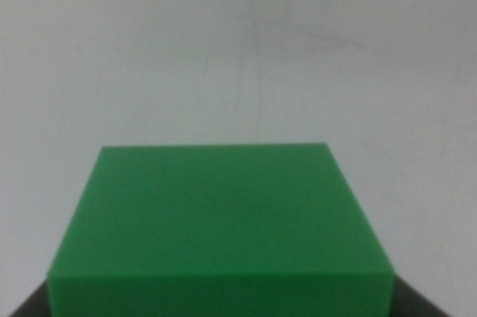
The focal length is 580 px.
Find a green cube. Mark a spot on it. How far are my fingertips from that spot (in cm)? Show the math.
Where the fingertips would meet: pixel (226, 303), depth ≈ 11.9 cm
Green cube: pixel (220, 276), depth ≈ 9.2 cm
Forward = object depth - fingertip depth = 9.2 - 11.9 = -2.7 cm
Right of the fingertips ≈ -0.2 cm
Down from the fingertips ≈ -1.1 cm
Straight-line distance = √(forward² + right² + down²) = √((-2.7)² + (-0.2)² + (-1.1)²) = 2.9 cm
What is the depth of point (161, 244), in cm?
10.1
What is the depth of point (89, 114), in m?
0.180
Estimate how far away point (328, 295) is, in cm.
9.5
